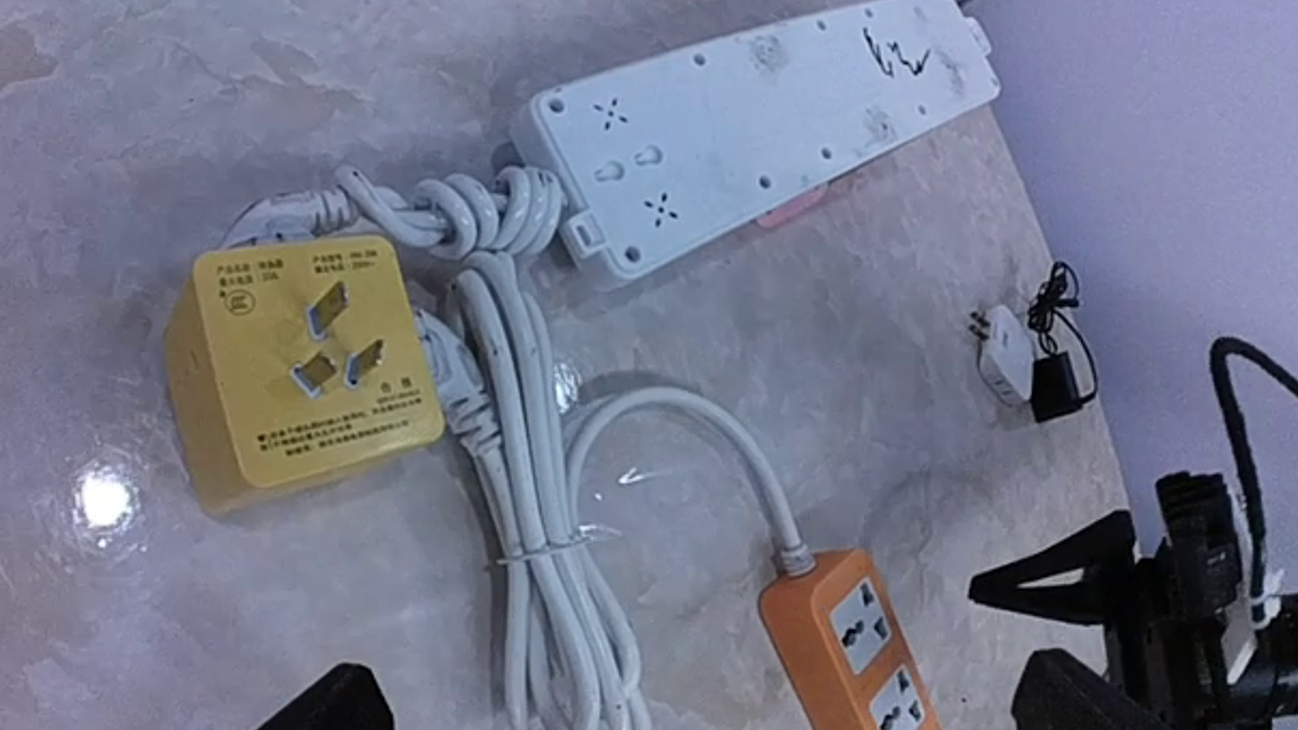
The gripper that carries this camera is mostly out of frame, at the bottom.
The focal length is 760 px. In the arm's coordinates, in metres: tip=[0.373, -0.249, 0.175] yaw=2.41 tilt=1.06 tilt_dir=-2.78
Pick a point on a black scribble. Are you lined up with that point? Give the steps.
Black scribble: at (895, 50)
Where the gripper would land if lowered vertically: (365, 665)
Error right in the picture ≈ 0.197 m
Error up in the picture ≈ 0.300 m
Picture right, in the arm's axes = (cos(yaw), sin(yaw)) = (cos(2.41), sin(2.41)) = (-0.744, 0.668)
Picture up, in the arm's axes = (-sin(yaw), cos(yaw)) = (-0.668, -0.744)
Move = error right × picture right + error up × picture up = 0.197 × (-0.744, 0.668) + 0.300 × (-0.668, -0.744) = (-0.347, -0.092) m
Goal = tip + move = (0.373, -0.249) + (-0.347, -0.092) = (0.026, -0.341) m
Distance to move = √((-0.347)² + (-0.092)²) = 0.359 m
Lined up (within 0.02 m)? 0.359 ≥ 0.02, so no
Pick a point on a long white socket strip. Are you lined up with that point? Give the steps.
Long white socket strip: at (671, 149)
Where the gripper would land if lowered vertically: (365, 665)
Error right in the picture ≈ 0.076 m
Error up in the picture ≈ 0.193 m
Picture right, in the arm's axes = (cos(yaw), sin(yaw)) = (cos(2.41), sin(2.41)) = (-0.744, 0.668)
Picture up, in the arm's axes = (-sin(yaw), cos(yaw)) = (-0.668, -0.744)
Move = error right × picture right + error up × picture up = 0.076 × (-0.744, 0.668) + 0.193 × (-0.668, -0.744) = (-0.185, -0.093) m
Goal = tip + move = (0.373, -0.249) + (-0.185, -0.093) = (0.188, -0.342) m
Distance to move = √((-0.185)² + (-0.093)²) = 0.207 m
Lined up (within 0.02 m)? 0.207 ≥ 0.02, so no
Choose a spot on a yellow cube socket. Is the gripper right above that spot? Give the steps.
Yellow cube socket: at (297, 372)
Where the gripper would land if lowered vertically: (365, 665)
Error right in the picture ≈ -0.042 m
Error up in the picture ≈ 0.070 m
Picture right, in the arm's axes = (cos(yaw), sin(yaw)) = (cos(2.41), sin(2.41)) = (-0.744, 0.668)
Picture up, in the arm's axes = (-sin(yaw), cos(yaw)) = (-0.668, -0.744)
Move = error right × picture right + error up × picture up = -0.042 × (-0.744, 0.668) + 0.070 × (-0.668, -0.744) = (-0.016, -0.080) m
Goal = tip + move = (0.373, -0.249) + (-0.016, -0.080) = (0.357, -0.329) m
Distance to move = √((-0.016)² + (-0.080)²) = 0.082 m
Lined up (within 0.02 m)? 0.082 ≥ 0.02, so no
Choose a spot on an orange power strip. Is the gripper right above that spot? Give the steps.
Orange power strip: at (828, 619)
Where the gripper would land if lowered vertically: (365, 665)
Error right in the picture ≈ 0.184 m
Error up in the picture ≈ 0.023 m
Picture right, in the arm's axes = (cos(yaw), sin(yaw)) = (cos(2.41), sin(2.41)) = (-0.744, 0.668)
Picture up, in the arm's axes = (-sin(yaw), cos(yaw)) = (-0.668, -0.744)
Move = error right × picture right + error up × picture up = 0.184 × (-0.744, 0.668) + 0.023 × (-0.668, -0.744) = (-0.152, 0.106) m
Goal = tip + move = (0.373, -0.249) + (-0.152, 0.106) = (0.221, -0.143) m
Distance to move = √((-0.152)² + 0.106²) = 0.185 m
Lined up (within 0.02 m)? 0.185 ≥ 0.02, so no
